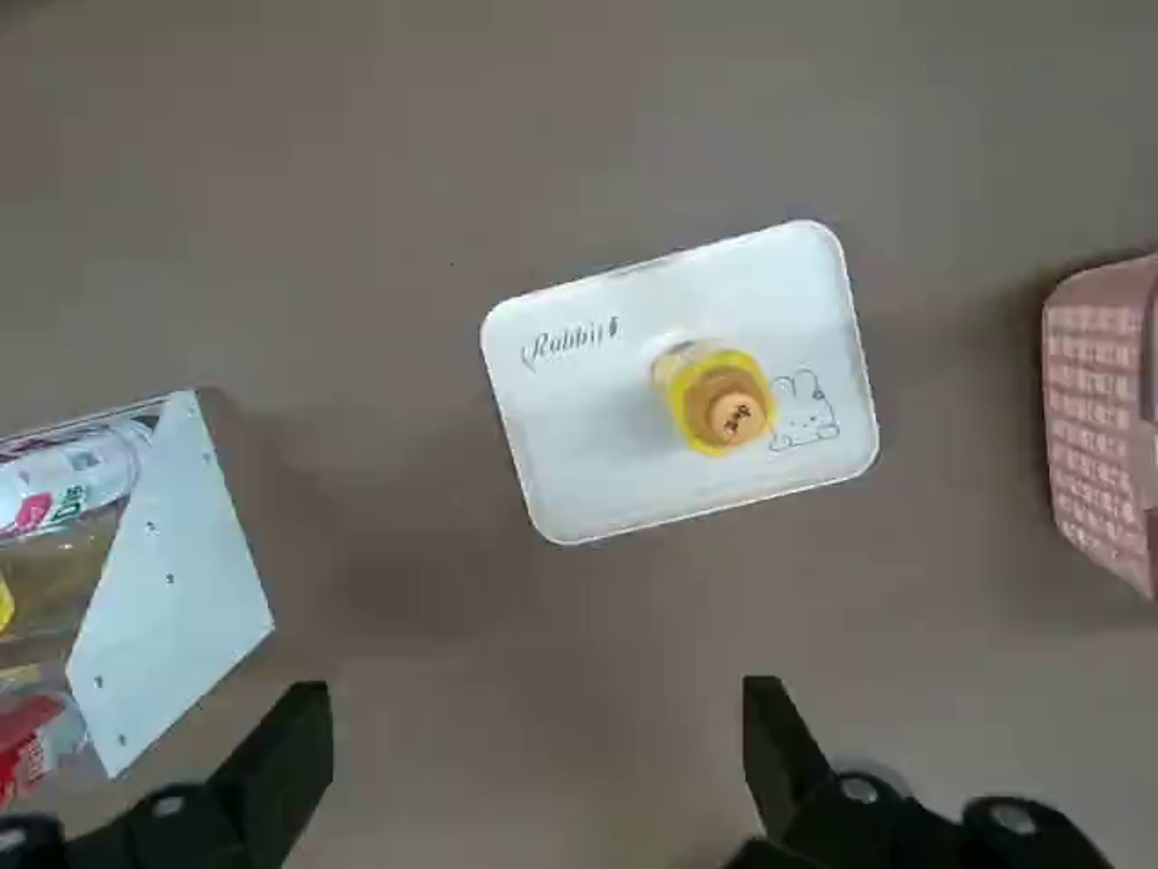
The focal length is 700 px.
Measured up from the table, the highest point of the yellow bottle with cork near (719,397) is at 21 centimetres.
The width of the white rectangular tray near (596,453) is 31 centimetres.
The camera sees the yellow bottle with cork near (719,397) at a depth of 39 centimetres.
